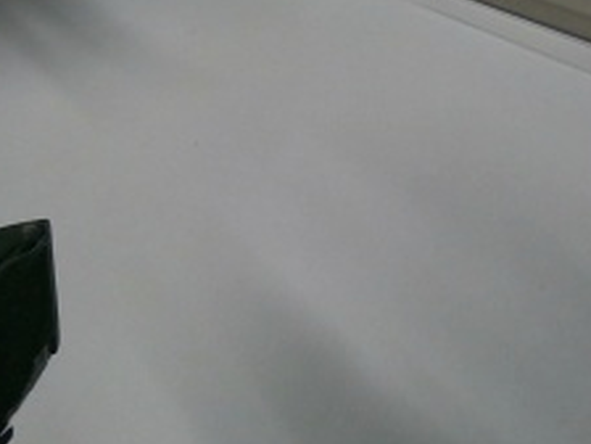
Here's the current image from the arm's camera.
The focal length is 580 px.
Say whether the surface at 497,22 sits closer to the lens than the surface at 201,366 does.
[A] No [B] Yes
A
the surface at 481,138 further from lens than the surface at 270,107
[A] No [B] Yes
A
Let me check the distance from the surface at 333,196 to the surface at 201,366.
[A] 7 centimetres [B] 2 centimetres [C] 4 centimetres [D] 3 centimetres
A
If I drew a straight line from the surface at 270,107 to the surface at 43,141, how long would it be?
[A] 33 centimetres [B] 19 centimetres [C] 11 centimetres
C
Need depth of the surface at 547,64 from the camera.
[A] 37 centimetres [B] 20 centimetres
B
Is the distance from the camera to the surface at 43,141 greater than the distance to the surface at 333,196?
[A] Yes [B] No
A
